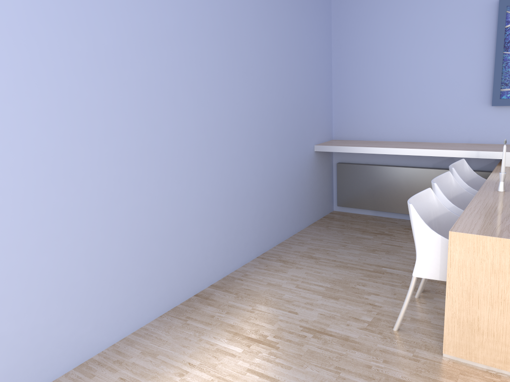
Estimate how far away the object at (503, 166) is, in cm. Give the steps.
Endpoints: (506, 140), (501, 191)
True size ≈ 34.0 cm
Size in the image = √((506 − 501)² + (191 − 140)²) = 51 px
Focal length ≈ 440 px
Depth = focal length × true size ÷ size in the image = 440 × 34.0 ÷ 51 = 293.3 cm
